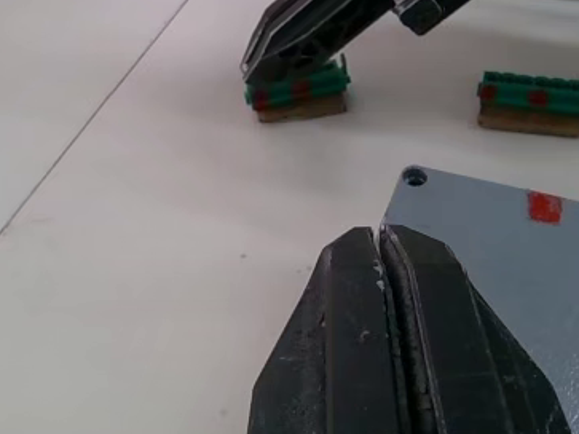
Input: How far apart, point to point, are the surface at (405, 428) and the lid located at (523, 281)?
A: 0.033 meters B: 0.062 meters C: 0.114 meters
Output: C
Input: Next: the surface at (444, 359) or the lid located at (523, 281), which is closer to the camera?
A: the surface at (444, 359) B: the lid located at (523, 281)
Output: A
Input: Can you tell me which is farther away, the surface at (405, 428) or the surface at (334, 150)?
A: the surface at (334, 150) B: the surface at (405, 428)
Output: A
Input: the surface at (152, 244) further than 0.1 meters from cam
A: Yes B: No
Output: A
